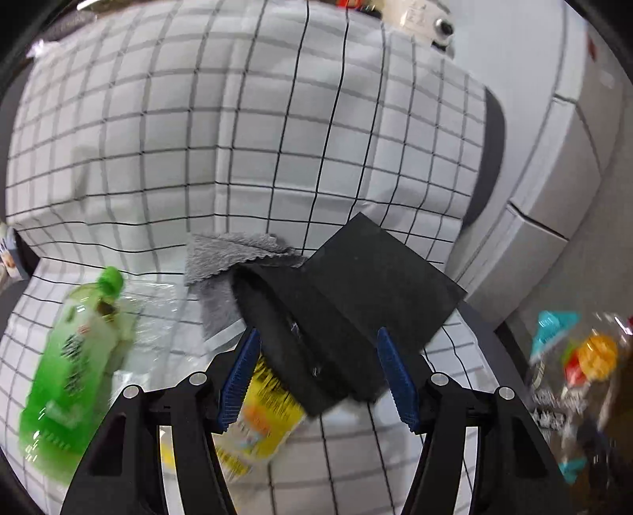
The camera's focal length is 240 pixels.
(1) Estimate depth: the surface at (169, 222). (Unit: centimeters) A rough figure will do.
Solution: 23 centimeters.
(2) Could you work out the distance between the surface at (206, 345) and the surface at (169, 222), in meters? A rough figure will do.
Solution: Roughly 0.14 meters.
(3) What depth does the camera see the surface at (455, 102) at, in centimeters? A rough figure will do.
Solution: 23 centimeters.
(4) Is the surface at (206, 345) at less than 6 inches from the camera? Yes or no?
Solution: no
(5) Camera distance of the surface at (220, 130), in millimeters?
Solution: That's 188 millimeters.
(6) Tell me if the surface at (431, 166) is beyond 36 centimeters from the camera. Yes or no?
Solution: no
